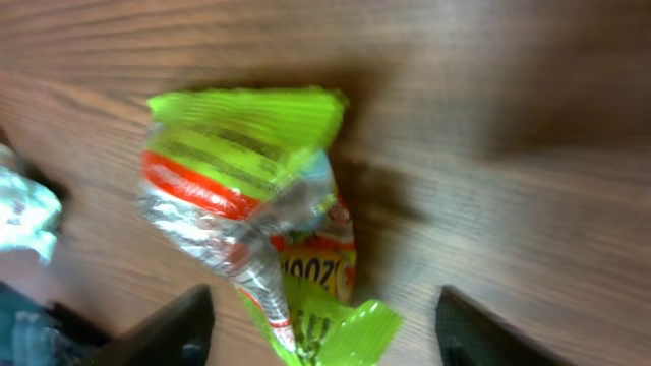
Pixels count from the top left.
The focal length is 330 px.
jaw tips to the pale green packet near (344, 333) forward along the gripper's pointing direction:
1.1 centimetres
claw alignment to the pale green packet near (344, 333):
right: 0.8 centimetres and down: 2.6 centimetres
